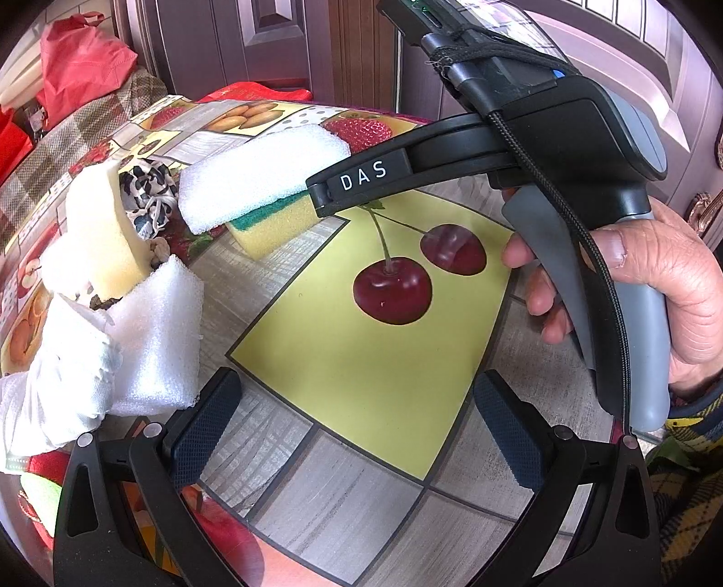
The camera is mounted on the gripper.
Input: Camera-wise, the point at [517, 417] or the yellow sponge located at [270, 226], which is closer?
Output: the point at [517, 417]
Input: Distance of the point at [277, 432] relative to the point at [351, 255], in millimeters?
Output: approx. 97 mm
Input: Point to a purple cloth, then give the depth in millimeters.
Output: not in frame
Input: Please identify which of the point at [205, 113] and the point at [503, 157] is nearest the camera.
Output: the point at [503, 157]
Input: How far is the table located at [370, 490] from where the picture was taken, in millimeters?
Output: approx. 88 mm
